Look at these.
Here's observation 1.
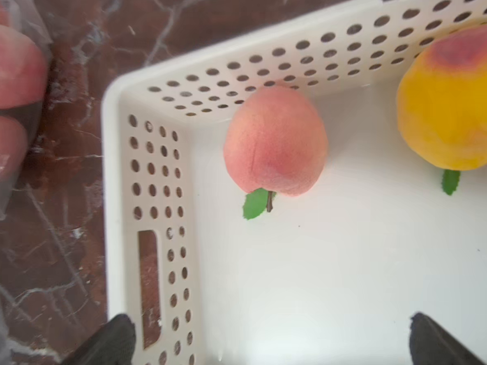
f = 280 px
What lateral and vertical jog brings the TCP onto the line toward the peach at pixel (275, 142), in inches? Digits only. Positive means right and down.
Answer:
(0.1, -1.0)
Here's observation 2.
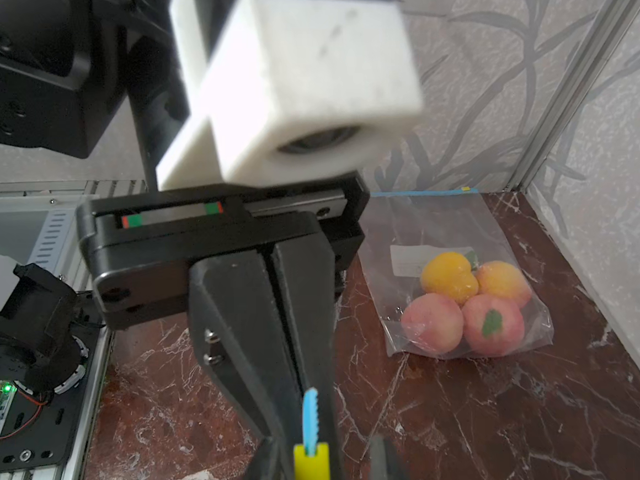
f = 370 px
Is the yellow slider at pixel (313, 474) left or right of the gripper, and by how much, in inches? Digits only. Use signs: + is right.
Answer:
-0.1
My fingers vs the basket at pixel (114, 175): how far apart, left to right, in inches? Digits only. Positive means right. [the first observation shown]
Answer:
-3.9
